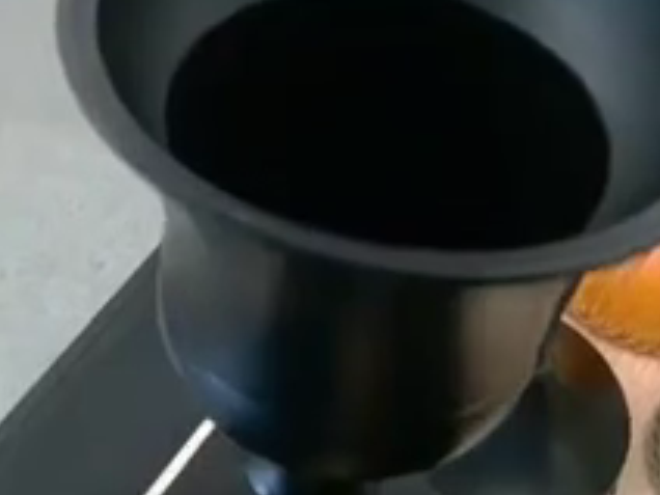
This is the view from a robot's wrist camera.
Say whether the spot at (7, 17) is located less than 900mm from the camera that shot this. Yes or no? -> No.
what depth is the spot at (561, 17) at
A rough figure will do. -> Approximately 86mm.
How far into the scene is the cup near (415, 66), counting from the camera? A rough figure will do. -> 91mm.
